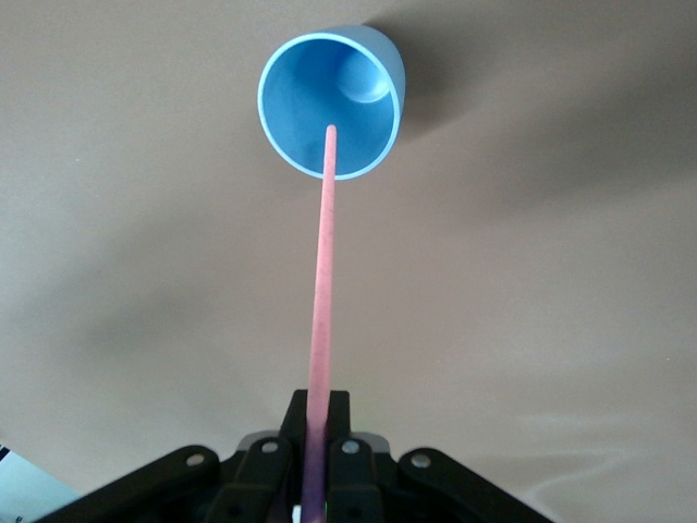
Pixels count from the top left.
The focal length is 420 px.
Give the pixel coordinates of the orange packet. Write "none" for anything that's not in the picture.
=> none
What distance is the cup @ 300,98 from the camera at? Write "none" for anything that's not in the picture.
=> 276 millimetres
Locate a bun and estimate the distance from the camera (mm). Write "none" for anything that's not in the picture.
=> none
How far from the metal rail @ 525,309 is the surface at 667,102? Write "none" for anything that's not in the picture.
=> none
please estimate depth for the chopstick @ 321,283
Write "none" for anything that's not in the picture.
=> 184 millimetres
Let me know the depth of the surface at 485,348.
=> 441 millimetres
